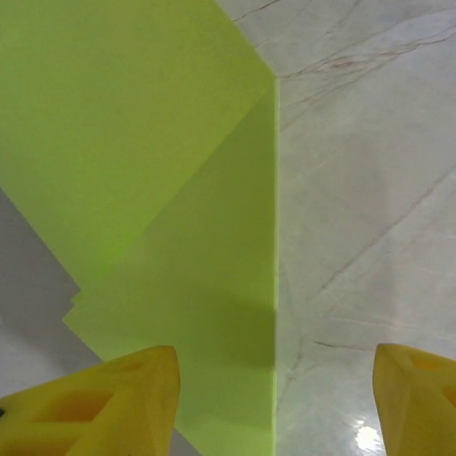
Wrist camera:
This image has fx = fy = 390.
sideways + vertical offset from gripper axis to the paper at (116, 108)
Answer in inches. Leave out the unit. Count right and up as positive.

[-2.1, 1.9]

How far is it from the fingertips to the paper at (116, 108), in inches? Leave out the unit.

3.9

